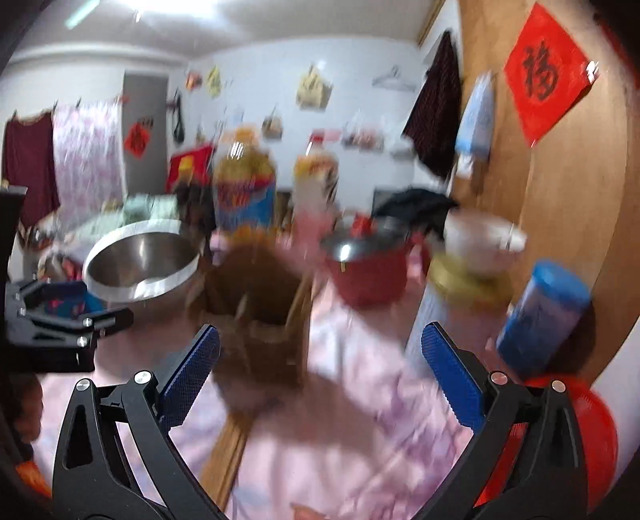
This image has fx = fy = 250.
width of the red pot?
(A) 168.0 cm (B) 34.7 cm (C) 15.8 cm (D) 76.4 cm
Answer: C
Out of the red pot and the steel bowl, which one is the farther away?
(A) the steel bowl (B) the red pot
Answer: A
